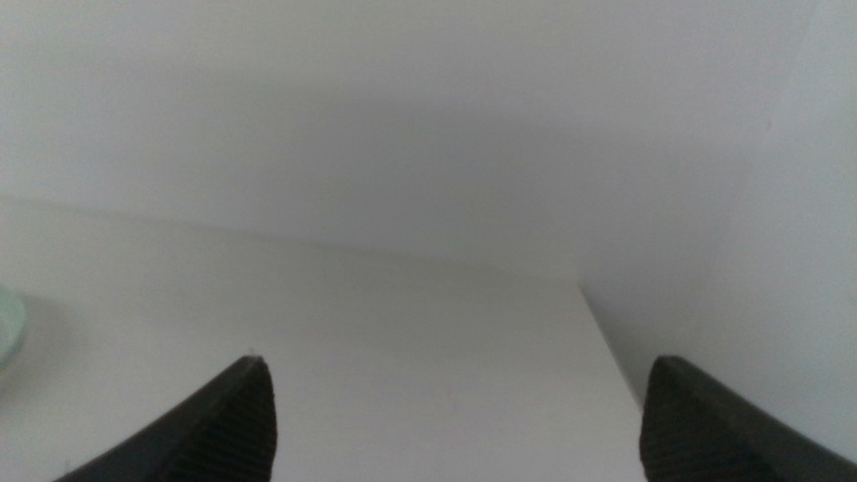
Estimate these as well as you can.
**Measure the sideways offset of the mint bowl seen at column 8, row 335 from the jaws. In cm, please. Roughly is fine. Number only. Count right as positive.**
-29

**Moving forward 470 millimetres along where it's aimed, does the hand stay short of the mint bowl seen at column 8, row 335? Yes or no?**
no

